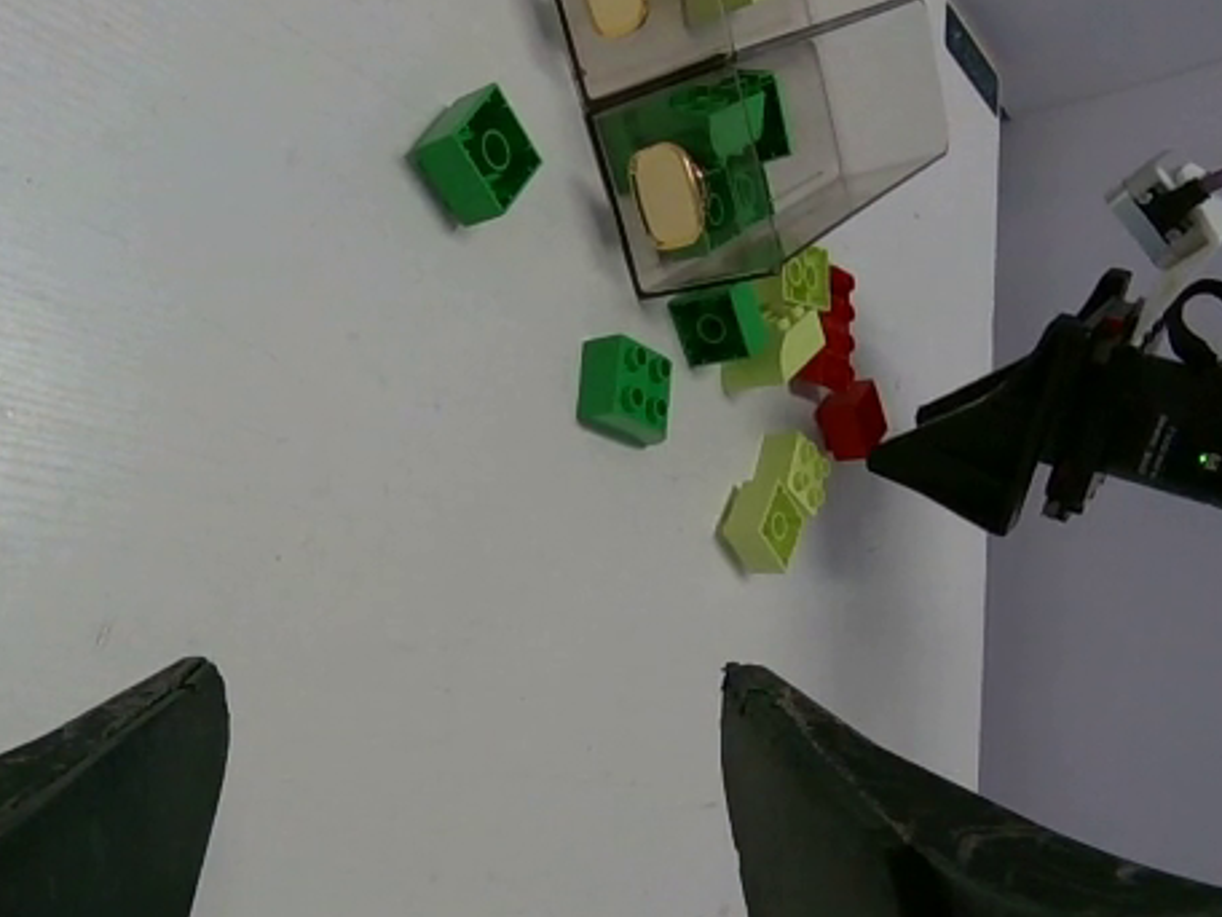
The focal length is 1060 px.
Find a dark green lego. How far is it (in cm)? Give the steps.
Location: (722, 323)
Endpoints: (680, 332), (761, 317)
Span in the image = √((761 − 680)² + (332 − 317)²) = 82 px
Real span ≈ 3.6 cm
Depth = focal length × real span ÷ span in the image = 1060 × 3.6 ÷ 82 = 46.5 cm
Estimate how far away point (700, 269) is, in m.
0.419
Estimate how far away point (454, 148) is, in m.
0.338
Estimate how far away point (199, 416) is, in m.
0.293
